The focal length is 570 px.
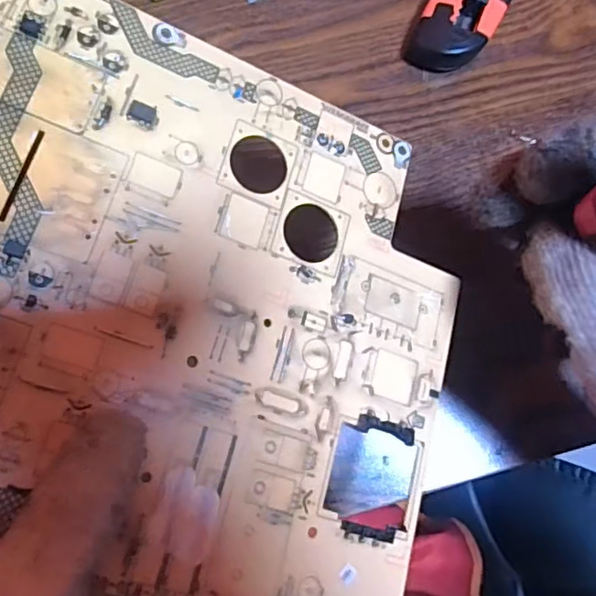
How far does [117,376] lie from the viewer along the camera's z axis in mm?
190

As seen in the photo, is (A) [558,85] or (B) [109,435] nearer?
(B) [109,435]

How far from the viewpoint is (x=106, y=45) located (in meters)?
0.20

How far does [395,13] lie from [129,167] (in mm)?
204

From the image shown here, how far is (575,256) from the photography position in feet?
0.66

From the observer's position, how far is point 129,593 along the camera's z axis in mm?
185

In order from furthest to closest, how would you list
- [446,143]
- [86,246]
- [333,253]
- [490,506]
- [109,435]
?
[490,506]
[446,143]
[333,253]
[86,246]
[109,435]

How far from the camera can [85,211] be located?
0.628ft

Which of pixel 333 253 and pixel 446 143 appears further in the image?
pixel 446 143

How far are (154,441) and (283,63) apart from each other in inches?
8.64

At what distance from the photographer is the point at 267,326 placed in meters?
0.22

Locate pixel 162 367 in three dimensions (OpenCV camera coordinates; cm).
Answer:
(-4.7, 2.4, 19.6)

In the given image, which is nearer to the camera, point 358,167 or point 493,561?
point 358,167

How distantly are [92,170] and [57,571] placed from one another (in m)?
0.12

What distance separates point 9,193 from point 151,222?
0.05m

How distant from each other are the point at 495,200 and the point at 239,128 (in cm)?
10.0

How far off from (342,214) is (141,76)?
0.10 meters

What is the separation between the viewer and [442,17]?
0.998ft

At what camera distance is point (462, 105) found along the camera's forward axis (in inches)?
12.42

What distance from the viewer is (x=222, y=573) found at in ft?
0.65

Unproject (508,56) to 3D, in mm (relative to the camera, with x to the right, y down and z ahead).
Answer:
(117, -135, 322)

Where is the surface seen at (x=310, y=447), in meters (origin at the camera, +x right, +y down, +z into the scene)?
(0.004, 0.054, 0.217)

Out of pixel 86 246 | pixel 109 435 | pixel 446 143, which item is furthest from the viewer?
pixel 446 143
